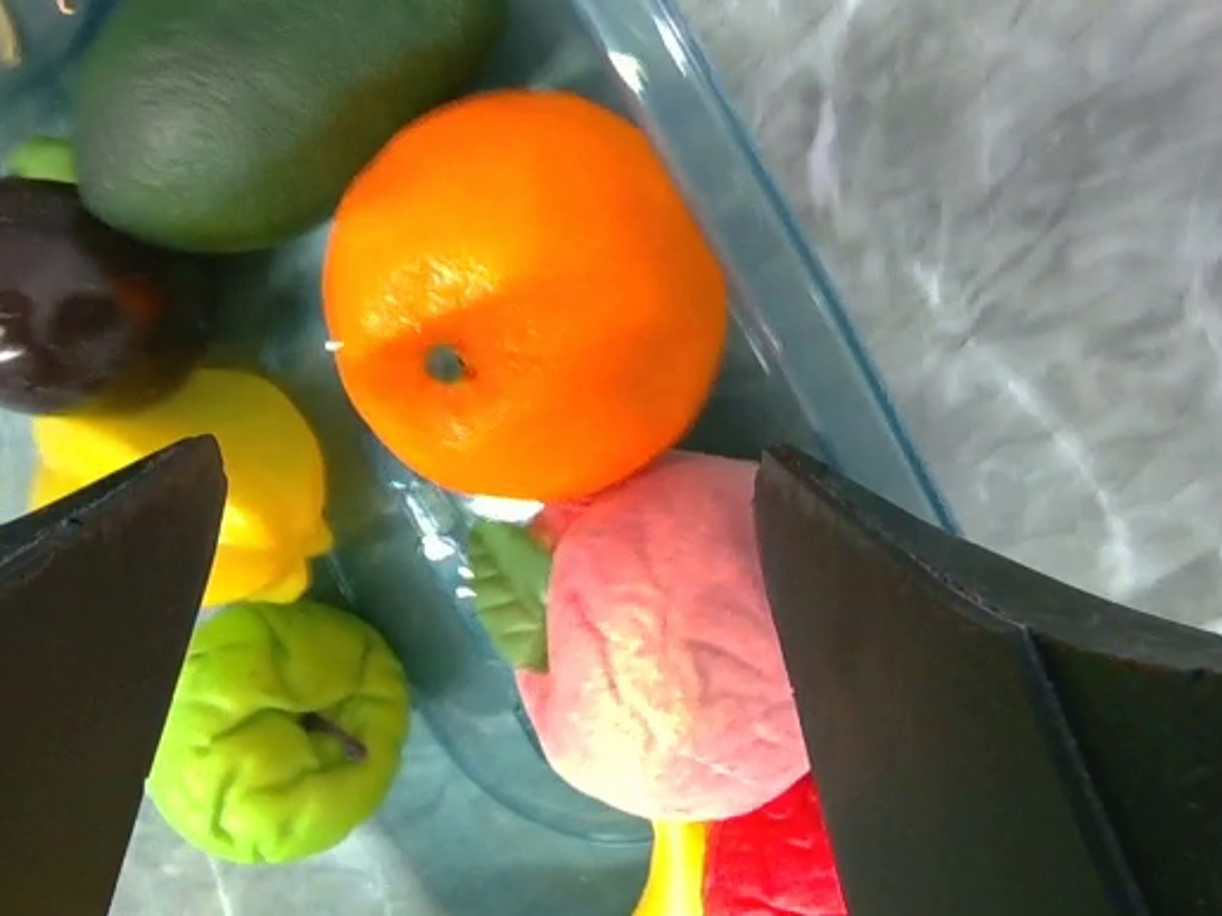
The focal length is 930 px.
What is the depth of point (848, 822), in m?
0.106
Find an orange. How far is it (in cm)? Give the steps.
Location: (525, 297)
Edge pixels: (419, 122), (616, 480)
Size in pixels = √((616 - 419)² + (480 - 122)²) = 409 px
Actual size ≈ 7.1 cm
Distance = focal length × actual size / size in pixels = 930 × 7.1 / 409 = 16.1 cm
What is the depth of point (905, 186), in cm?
18.5
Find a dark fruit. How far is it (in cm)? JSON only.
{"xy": [55, 314], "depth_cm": 20.4}
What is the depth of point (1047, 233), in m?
0.179
